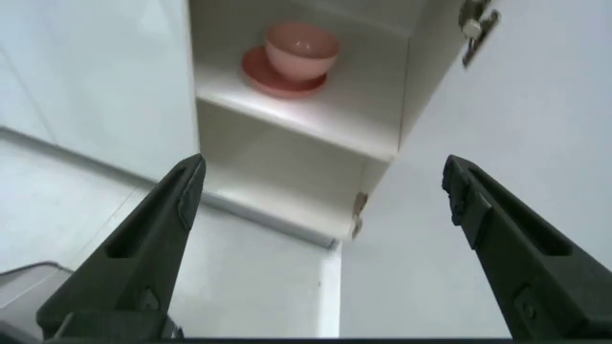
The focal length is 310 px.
From where this photo was taken, how far away is the surface at x=571, y=181 (cm)? A rough figure will do. Spell it out. -> Twenty-one centimetres.
How much further from the lens than the surface at x=567, y=80 is the surface at x=253, y=182 (cm)? A rough figure will do. Spell it out. -> Fifty-seven centimetres.
The surface at x=332, y=231 is how far from the camera (cm)? A rough figure will do. Spell it out. -> Seventy-five centimetres.
Answer this for the image: the surface at x=418, y=237 closer to the camera than the surface at x=278, y=202? -> Yes.
please estimate depth for the surface at x=83, y=196
Report lengths in cm. A rough figure will do. Spell it out. -> Eighty-one centimetres.
